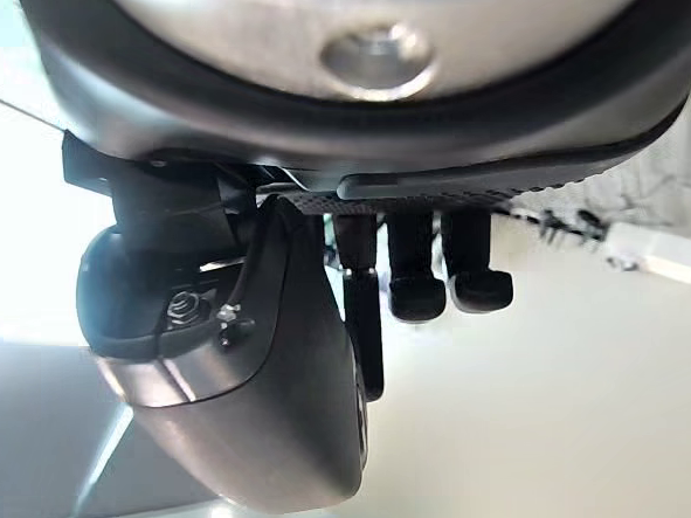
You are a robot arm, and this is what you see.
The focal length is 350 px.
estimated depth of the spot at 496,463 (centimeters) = 84.5
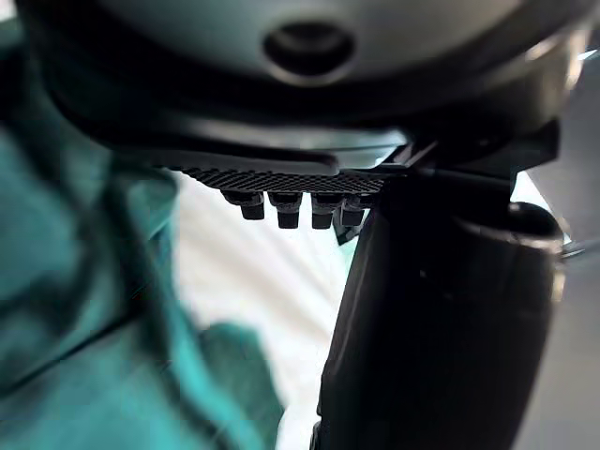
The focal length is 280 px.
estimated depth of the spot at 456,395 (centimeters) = 4.7
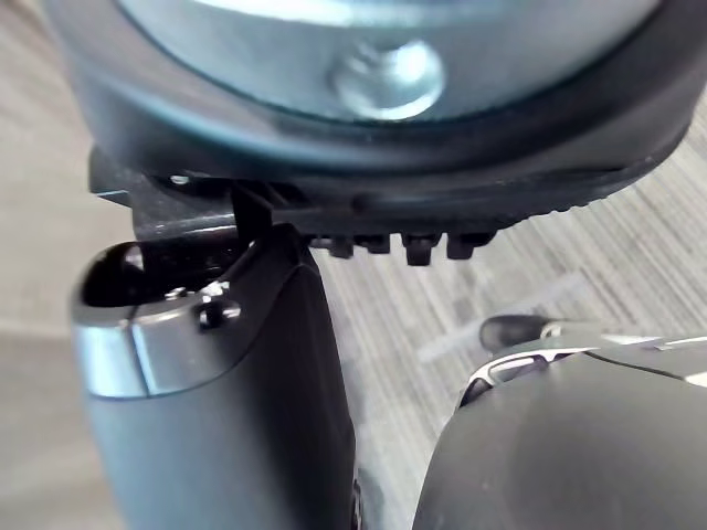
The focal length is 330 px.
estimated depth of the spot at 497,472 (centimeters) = 11.6
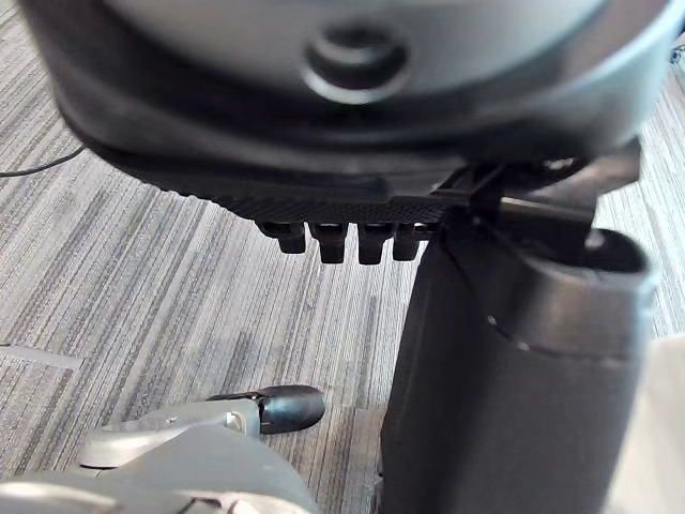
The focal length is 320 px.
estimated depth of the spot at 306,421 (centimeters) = 52.2
